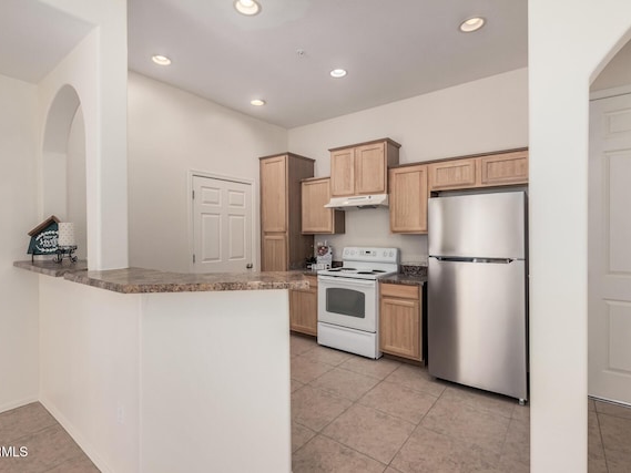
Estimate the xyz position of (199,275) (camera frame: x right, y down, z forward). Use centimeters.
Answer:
(-62, 21, 167)

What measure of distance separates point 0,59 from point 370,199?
3372 millimetres

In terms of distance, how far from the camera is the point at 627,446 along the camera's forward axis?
210 cm

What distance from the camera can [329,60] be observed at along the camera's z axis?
3003 mm

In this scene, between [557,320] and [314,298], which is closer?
[557,320]

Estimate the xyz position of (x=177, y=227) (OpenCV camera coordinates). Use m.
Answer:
(-1.55, -0.10, 3.52)

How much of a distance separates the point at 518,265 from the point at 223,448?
8.11 feet

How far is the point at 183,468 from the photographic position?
1.50 metres

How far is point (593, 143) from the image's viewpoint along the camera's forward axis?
107 inches

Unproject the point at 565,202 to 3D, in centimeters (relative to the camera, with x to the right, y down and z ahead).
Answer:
(110, -15, 145)

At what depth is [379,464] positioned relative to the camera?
1.89m

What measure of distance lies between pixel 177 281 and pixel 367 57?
2673 mm

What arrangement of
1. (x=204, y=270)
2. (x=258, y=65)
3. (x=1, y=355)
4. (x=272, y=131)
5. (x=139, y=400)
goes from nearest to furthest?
(x=139, y=400) < (x=1, y=355) < (x=258, y=65) < (x=204, y=270) < (x=272, y=131)

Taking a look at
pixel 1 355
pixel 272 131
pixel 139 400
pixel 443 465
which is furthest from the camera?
pixel 272 131

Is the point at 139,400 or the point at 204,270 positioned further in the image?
the point at 204,270

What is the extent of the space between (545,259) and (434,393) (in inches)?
70.8

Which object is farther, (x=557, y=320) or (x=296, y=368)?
(x=296, y=368)

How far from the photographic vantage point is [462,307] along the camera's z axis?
2.86m

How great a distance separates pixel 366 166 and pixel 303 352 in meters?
2.32

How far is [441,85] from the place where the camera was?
11.8 ft

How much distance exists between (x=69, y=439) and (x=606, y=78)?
15.6ft

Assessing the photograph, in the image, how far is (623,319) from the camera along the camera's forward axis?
8.58 ft

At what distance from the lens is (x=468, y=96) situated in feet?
11.6
